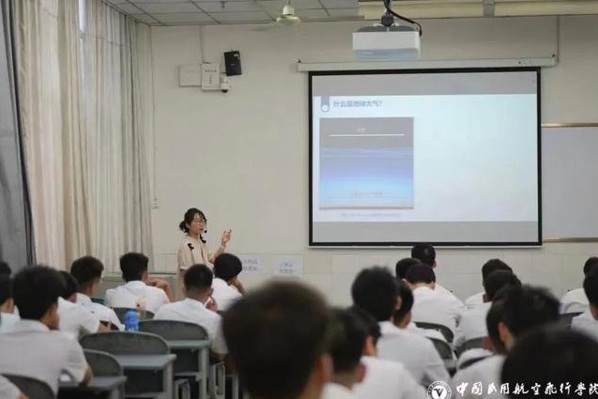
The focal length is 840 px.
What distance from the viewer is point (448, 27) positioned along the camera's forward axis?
8523 millimetres

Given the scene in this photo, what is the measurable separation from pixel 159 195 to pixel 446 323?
4.58 meters

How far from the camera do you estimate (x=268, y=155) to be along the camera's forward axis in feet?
29.0

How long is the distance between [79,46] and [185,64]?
1708mm

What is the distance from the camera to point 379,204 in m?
8.55

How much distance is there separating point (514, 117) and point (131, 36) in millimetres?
4013

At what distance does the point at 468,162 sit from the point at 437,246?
0.90 metres

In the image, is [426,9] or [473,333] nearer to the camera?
[473,333]

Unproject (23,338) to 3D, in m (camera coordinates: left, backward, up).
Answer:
(1.09, -3.32, -0.55)

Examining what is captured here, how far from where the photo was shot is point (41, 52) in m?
6.69

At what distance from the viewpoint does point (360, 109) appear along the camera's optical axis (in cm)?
856

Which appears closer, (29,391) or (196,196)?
(29,391)

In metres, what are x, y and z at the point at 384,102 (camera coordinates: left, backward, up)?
(-0.87, -8.53, 0.98)

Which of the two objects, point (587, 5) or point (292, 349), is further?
point (587, 5)

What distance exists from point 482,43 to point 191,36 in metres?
3.03

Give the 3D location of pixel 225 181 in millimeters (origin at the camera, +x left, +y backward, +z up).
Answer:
(779, -8899, 190)

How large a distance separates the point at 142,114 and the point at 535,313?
668cm

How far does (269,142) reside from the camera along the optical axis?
8.82m

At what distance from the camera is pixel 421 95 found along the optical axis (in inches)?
334

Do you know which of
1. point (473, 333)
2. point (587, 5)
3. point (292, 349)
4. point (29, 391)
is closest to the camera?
point (292, 349)

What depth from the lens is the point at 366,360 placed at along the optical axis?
2555 millimetres

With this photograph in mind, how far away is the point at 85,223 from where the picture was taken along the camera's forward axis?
7.38m

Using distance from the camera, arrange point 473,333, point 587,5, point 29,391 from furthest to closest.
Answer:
point 587,5 > point 473,333 > point 29,391
